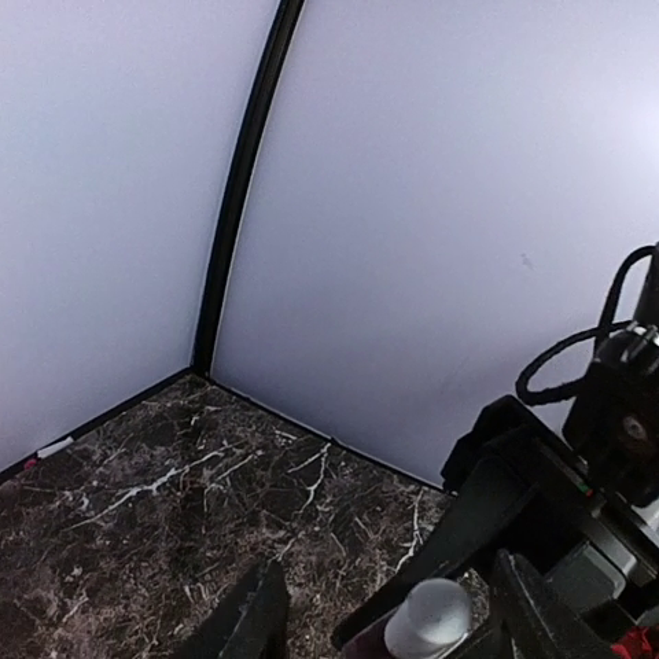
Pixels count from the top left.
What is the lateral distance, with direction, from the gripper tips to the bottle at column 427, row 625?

0.9 cm right

